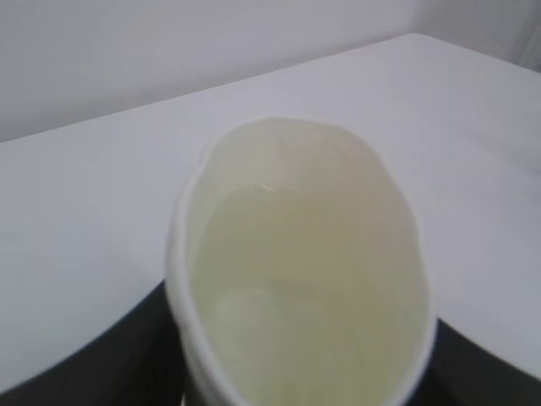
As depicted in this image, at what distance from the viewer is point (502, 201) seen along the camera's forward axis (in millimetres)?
329

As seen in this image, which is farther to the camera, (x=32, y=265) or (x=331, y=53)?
(x=331, y=53)

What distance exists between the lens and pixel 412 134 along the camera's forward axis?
40.1cm

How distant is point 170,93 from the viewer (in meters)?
0.401

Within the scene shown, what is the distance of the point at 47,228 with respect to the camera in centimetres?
23.9

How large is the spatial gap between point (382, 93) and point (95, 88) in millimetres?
300

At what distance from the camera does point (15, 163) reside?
0.925 ft

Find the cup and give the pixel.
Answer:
[301,279]

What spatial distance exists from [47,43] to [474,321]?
323 mm

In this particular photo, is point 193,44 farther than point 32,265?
Yes

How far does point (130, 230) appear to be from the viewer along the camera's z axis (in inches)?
9.72

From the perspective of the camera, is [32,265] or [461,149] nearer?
[32,265]

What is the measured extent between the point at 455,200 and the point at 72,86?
30.8 cm

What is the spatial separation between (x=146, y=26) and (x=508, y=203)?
0.320 metres

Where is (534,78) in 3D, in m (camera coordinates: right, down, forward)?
(0.374, -0.157, 0.595)

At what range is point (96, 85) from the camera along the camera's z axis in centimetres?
33.7

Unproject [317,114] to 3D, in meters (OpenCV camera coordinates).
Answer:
(0.046, -0.073, 0.408)

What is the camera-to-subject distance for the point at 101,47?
0.321 metres
